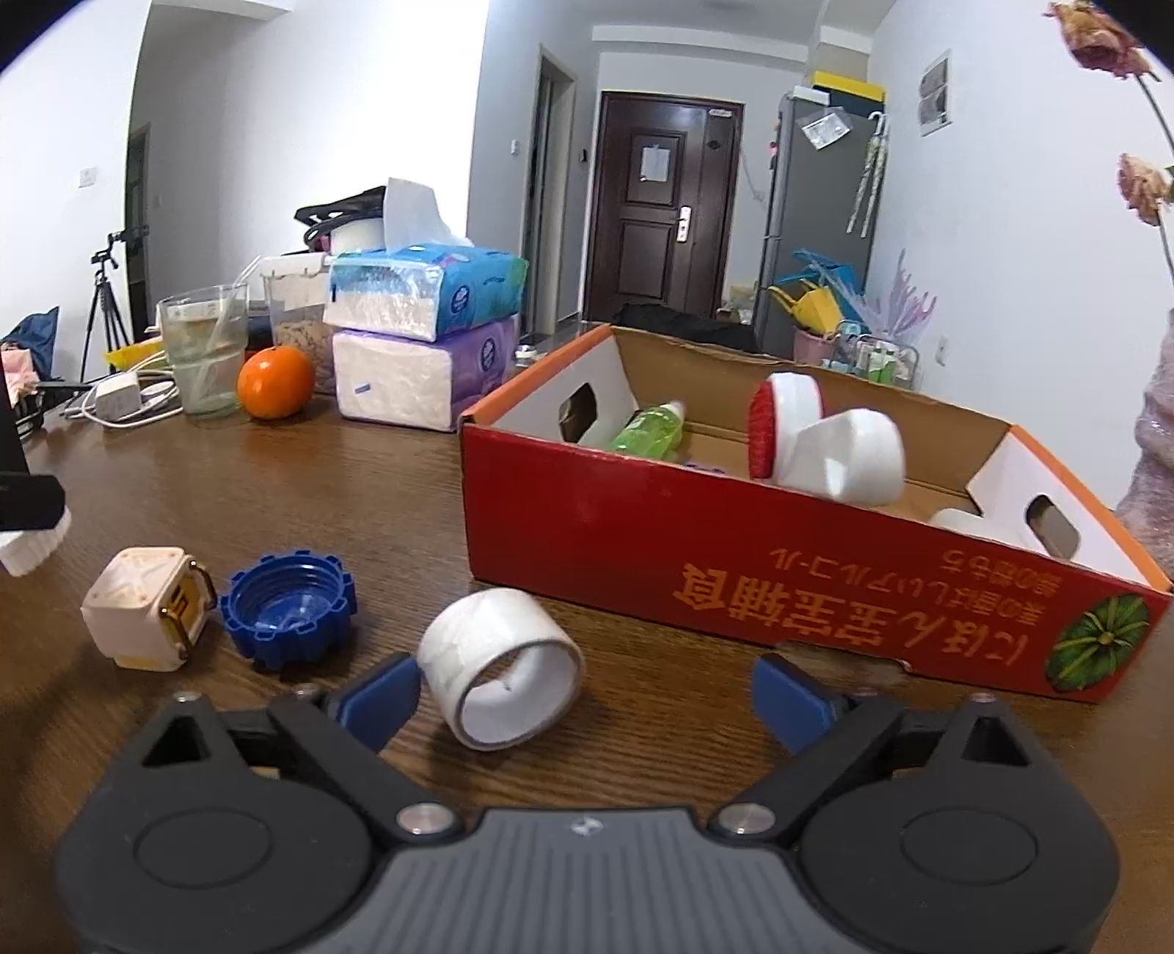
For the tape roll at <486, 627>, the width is 4cm.
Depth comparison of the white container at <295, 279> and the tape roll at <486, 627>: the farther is the white container.
